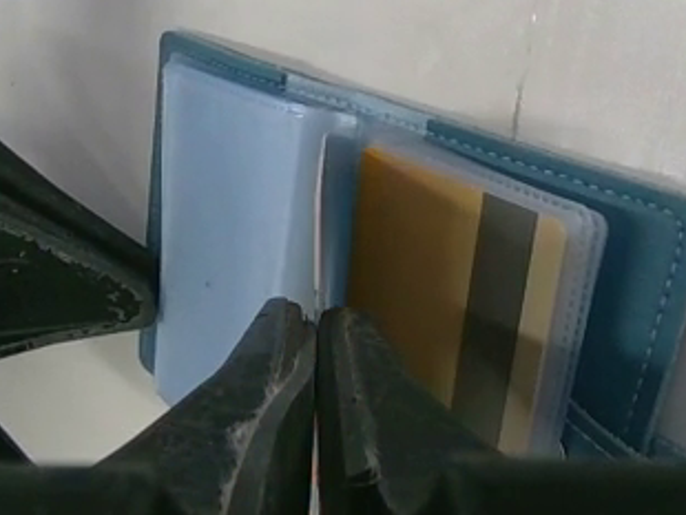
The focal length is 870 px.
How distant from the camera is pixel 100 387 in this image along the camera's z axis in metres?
0.30

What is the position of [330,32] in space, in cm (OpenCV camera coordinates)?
(-0.3, -5.1, 19.3)

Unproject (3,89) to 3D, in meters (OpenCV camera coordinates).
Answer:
(-0.130, -0.064, 0.326)

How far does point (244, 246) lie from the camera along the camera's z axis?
20.8 cm

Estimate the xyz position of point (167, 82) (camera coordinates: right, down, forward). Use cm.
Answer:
(-4.5, -4.5, 22.1)

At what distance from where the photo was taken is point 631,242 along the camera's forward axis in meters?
0.14

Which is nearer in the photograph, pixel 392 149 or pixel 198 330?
pixel 392 149

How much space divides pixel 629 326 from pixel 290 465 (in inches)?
3.31

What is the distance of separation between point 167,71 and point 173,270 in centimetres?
5.3

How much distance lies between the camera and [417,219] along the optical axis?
166 mm

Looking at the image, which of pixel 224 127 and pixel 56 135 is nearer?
pixel 224 127

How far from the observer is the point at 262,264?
0.667ft

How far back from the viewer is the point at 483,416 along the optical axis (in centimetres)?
15.8

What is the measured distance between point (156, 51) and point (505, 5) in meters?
0.12

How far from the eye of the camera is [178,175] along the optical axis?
8.89 inches

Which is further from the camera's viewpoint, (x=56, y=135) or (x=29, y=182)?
(x=56, y=135)

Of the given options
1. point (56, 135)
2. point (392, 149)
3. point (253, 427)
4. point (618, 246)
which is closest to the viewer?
point (253, 427)

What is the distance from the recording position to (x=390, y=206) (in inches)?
6.73

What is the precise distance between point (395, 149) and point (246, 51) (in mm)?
65

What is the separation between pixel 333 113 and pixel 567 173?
54mm

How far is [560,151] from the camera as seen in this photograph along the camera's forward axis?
0.15 metres

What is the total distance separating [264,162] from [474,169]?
0.186 ft

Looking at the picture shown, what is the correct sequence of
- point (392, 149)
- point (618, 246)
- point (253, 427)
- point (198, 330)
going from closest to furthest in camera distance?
point (253, 427) < point (618, 246) < point (392, 149) < point (198, 330)
